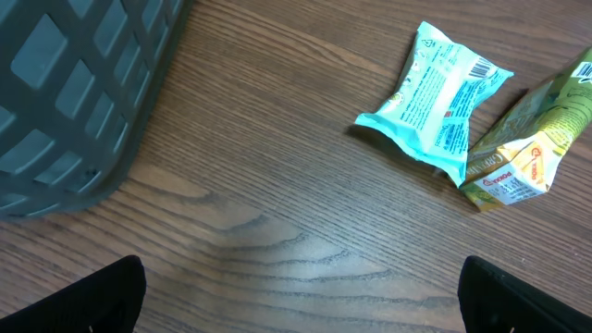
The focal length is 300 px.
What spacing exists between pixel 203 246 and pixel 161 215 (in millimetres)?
36

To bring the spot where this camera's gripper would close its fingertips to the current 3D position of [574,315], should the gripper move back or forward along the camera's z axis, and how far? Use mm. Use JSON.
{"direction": "back", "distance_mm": 36}

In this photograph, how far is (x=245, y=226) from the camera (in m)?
0.205

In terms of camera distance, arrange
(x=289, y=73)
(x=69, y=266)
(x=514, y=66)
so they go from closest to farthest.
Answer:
(x=69, y=266), (x=289, y=73), (x=514, y=66)

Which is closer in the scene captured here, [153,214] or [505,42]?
[153,214]

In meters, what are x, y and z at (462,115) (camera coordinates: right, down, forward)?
(0.121, -0.038, 0.218)

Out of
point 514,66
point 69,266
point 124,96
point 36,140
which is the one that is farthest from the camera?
point 514,66

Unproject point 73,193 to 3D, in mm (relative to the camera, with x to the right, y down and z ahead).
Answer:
(-113, 13, 150)

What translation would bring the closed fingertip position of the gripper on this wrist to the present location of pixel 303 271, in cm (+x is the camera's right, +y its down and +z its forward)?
(0.5, 3.5, 10.3)

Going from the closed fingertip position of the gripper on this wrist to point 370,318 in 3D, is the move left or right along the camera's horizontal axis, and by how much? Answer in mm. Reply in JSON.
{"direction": "right", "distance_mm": 48}

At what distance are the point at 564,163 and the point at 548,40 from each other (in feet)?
0.437

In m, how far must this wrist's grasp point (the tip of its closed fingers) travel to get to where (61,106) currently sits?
0.108

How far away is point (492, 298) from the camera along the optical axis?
0.072m

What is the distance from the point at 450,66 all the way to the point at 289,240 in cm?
18.5

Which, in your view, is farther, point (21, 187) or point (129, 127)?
point (129, 127)

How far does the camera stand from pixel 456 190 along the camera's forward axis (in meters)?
0.228

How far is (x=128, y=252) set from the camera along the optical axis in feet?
0.630

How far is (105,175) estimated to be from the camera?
0.167m

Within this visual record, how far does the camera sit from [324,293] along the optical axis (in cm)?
19.4

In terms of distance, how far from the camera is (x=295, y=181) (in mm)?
219

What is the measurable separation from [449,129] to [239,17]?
0.654ft

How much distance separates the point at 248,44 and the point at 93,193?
6.46 inches

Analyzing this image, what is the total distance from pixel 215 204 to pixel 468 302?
16.4 cm

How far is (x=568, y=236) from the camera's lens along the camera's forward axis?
22.4 cm

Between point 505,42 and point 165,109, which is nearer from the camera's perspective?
point 165,109

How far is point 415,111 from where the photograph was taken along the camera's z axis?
21.5cm

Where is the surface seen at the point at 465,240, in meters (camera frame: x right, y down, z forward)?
(0.121, 0.052, 0.215)
